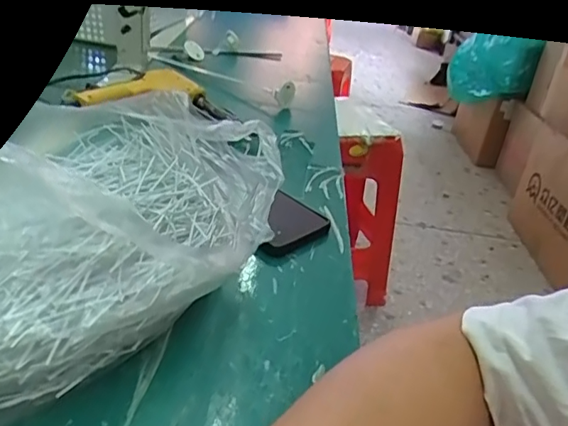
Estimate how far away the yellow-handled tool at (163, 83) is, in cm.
69.2
